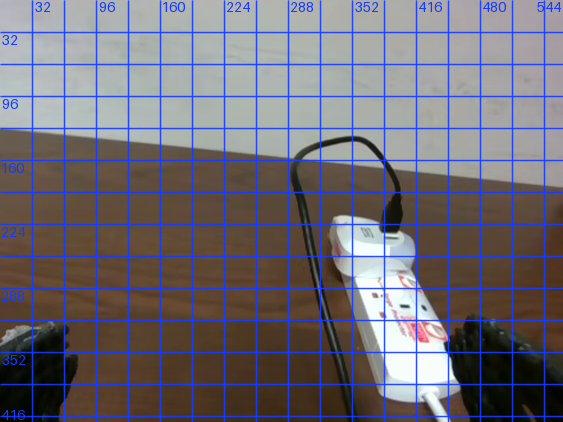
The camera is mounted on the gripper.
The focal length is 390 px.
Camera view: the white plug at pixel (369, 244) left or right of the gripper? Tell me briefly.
Right for the white plug at pixel (369, 244).
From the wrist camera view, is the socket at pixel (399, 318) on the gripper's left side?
no
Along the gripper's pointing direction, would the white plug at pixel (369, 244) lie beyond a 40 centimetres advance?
no
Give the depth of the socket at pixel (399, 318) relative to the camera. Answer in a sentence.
The socket at pixel (399, 318) sits about 31.0 centimetres away.
